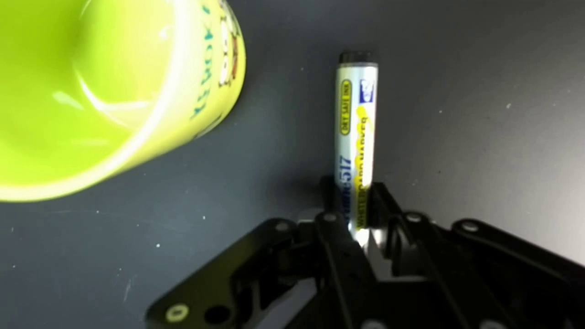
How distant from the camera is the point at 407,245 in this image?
0.114m

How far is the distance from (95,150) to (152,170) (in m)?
0.051

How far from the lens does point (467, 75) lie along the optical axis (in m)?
0.166

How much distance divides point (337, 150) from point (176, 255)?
0.107 meters

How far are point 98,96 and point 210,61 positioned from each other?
0.095 meters

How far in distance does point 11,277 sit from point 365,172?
0.676 feet

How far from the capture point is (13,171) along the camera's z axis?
8.6 cm

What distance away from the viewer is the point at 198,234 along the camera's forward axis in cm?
18.4

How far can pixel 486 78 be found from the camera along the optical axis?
16.6 cm

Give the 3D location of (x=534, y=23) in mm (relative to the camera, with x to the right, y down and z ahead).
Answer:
(115, -68, 161)

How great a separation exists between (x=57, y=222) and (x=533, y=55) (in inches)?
10.28

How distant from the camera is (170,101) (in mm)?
77

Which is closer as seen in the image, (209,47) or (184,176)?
(209,47)

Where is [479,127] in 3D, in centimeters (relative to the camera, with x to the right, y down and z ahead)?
(9.4, -2.0, 17.1)

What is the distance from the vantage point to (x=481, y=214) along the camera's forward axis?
0.592 feet

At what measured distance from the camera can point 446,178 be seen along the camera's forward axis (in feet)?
0.580

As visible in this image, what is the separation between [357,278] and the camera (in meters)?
0.087

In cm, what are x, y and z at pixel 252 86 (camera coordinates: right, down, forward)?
(-2.1, -4.0, 16.8)

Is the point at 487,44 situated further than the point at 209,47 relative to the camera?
Yes

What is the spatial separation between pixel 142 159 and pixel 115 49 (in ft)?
0.315

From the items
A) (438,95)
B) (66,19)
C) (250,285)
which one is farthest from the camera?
(438,95)

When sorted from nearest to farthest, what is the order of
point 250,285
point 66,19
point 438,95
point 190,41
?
point 190,41, point 250,285, point 66,19, point 438,95

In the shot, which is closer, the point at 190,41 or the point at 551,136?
the point at 190,41
